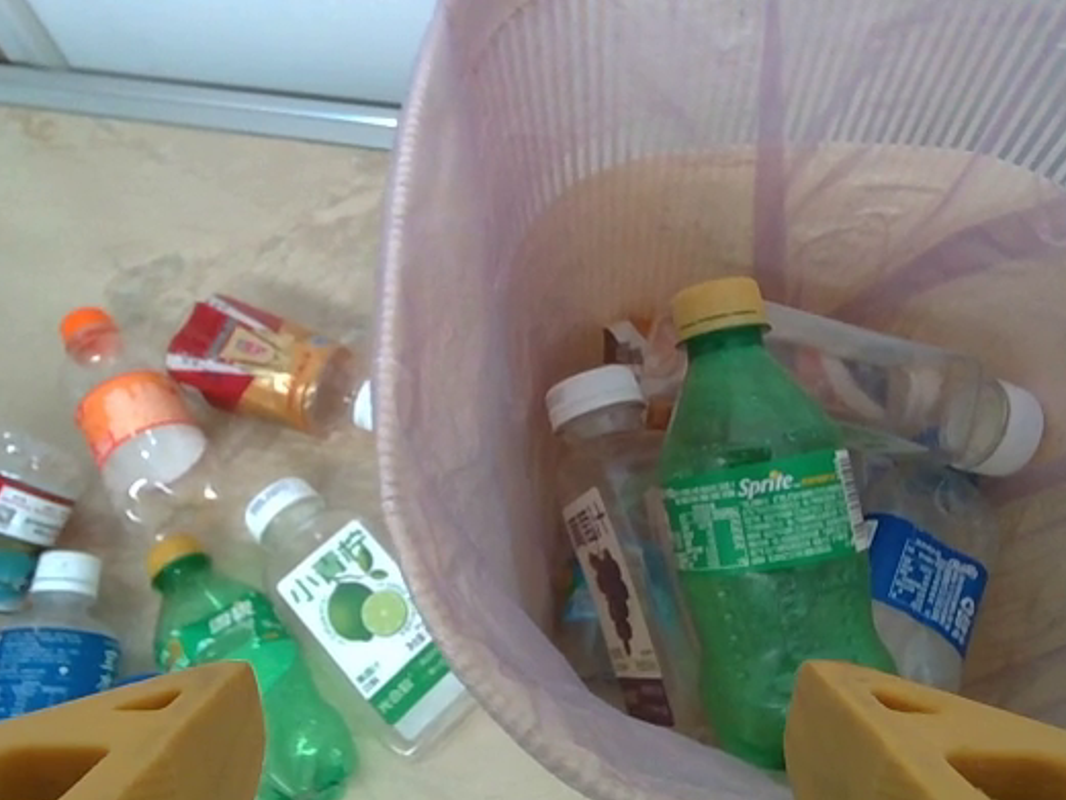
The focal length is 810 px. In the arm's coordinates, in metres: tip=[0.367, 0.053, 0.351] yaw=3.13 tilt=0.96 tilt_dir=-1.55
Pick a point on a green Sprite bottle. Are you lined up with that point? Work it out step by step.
Green Sprite bottle: at (770, 539)
Going straight down, the gripper lands at: (535, 734)
Error right in the image ≈ 0.067 m
Error up in the image ≈ 0.065 m
Image right, in the arm's axes = (cos(yaw), sin(yaw)) = (cos(3.13), sin(3.13)) = (-1.000, 0.012)
Image up, in the arm's axes = (-sin(yaw), cos(yaw)) = (-0.012, -1.000)
Move = error right × image right + error up × image up = 0.067 × (-1.000, 0.012) + 0.065 × (-0.012, -1.000) = (-0.068, -0.064) m
Goal = tip + move = (0.367, 0.053) + (-0.068, -0.064) = (0.299, -0.011) m
Length of the move = √((-0.068)² + (-0.064)²) = 0.093 m
Lined up (within 0.02 m)? 0.093 ≥ 0.02, so no
